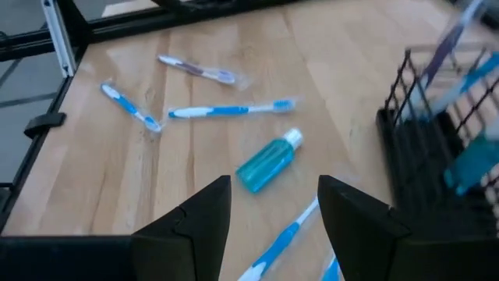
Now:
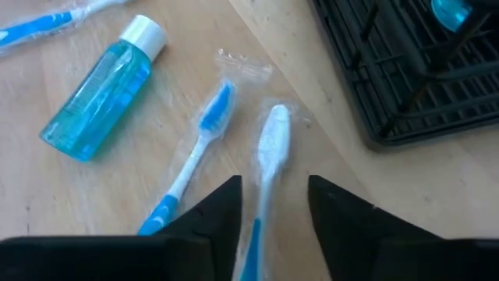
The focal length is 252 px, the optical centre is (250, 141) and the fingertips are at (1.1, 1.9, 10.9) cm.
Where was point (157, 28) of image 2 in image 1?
[299, 137]
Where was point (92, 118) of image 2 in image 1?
[261, 172]
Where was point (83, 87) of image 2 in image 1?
[260, 156]
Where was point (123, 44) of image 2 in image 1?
[284, 141]
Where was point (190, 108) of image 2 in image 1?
[308, 182]
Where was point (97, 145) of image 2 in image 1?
[260, 186]
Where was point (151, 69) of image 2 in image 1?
[292, 156]
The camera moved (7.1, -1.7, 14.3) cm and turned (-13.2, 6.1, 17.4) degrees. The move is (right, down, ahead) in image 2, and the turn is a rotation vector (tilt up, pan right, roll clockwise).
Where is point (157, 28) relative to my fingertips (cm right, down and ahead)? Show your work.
Same point in image 1: (299, 137)
Lens distortion: small
Corrected for the turn = (299, 137) rotated by (13.2, -6.1, -17.4) degrees = (261, 68)
Shift in x = 261 - 157 = 104 px
Pixels from centre = 261 - 250 = 11 px
Depth = (focal length * move right - pixels from centre * move ahead) / shift = (252 * 7.1 - 11 * 14.3) / 104 = (1789.2 - 157.3) / 104 = 1631.9 / 104 = 15.7 cm
Right of the camera = (x - centre x) * depth / focal length = (157 - 250) * 15.7 / 252 = -5.8 cm
Down from the camera = (y - centre y) * depth / focal length = (28 - 141) * 15.7 / 252 = -7.0 cm
Offset = (right, down, depth) - fingertips = (-5.8, -7.0, 15.7) - (1.1, 1.9, 10.9) = (-6.9, -8.9, 4.8) cm
Is that point where the fingertips would close? no
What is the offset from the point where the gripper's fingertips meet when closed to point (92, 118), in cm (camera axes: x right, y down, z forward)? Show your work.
Same point in image 1: (261, 172)
Lens distortion: small
Corrected for the turn = (261, 172) rotated by (13.2, -6.1, -17.4) degrees = (234, 114)
Shift in x = 234 - 92 = 142 px
Pixels from centre = 234 - 250 = -16 px
Depth = (focal length * move right - pixels from centre * move ahead) / shift = (252 * 7.1 - (-16) * 14.3) / 142 = (1789.2 - (-228.8)) / 142 = 2018 / 142 = 14.2 cm
Right of the camera = (x - centre x) * depth / focal length = (92 - 250) * 14.2 / 252 = -8.9 cm
Down from the camera = (y - centre y) * depth / focal length = (118 - 141) * 14.2 / 252 = -1.3 cm
Offset = (right, down, depth) - fingertips = (-8.9, -1.3, 14.2) - (1.1, 1.9, 10.9) = (-10.0, -3.2, 3.3) cm
Is that point where the fingertips would close? no
